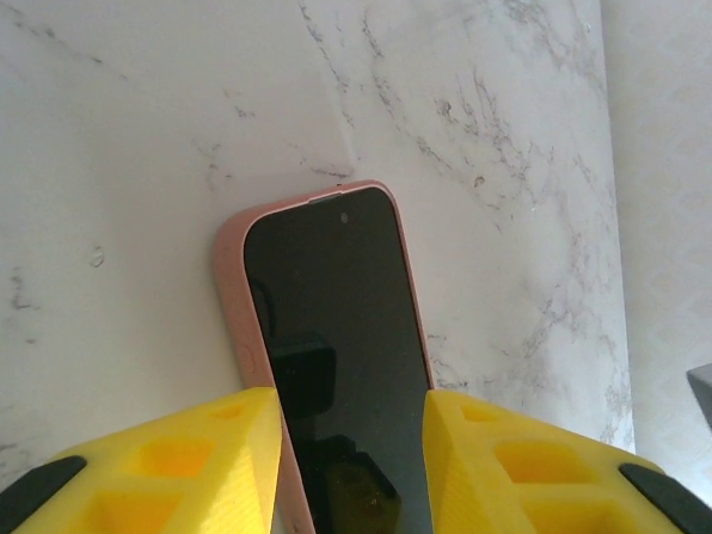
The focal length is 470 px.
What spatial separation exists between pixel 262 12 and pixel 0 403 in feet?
0.392

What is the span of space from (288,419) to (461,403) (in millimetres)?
57

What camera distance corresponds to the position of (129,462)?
6.4cm

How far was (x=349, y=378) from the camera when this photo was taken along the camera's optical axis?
0.145m

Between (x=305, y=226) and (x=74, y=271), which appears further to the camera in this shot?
(x=305, y=226)

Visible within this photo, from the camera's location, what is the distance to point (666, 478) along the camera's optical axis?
61 mm

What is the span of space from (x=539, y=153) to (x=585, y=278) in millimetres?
148

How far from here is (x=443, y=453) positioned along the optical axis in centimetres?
7.6

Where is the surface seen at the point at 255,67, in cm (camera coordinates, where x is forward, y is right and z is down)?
(13.3, -2.9, -5.7)

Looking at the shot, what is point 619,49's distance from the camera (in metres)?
0.616

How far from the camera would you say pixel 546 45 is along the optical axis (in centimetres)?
37.9

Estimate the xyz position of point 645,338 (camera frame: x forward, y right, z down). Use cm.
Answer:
(59.4, 36.8, 9.1)

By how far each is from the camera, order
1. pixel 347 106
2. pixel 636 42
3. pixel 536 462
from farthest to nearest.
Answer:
pixel 636 42 → pixel 347 106 → pixel 536 462

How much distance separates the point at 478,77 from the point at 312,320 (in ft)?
0.640

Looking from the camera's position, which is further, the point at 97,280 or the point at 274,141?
the point at 274,141

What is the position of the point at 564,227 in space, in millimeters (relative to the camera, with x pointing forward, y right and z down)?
(380, 169, -32)

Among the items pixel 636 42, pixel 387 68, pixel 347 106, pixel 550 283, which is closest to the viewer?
pixel 347 106

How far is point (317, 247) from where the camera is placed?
135 millimetres

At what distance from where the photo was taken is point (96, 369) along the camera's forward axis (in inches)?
3.70

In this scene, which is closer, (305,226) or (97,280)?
(97,280)

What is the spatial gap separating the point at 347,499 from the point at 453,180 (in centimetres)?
15.0

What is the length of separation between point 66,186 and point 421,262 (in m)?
0.137

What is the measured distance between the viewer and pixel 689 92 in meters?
0.570
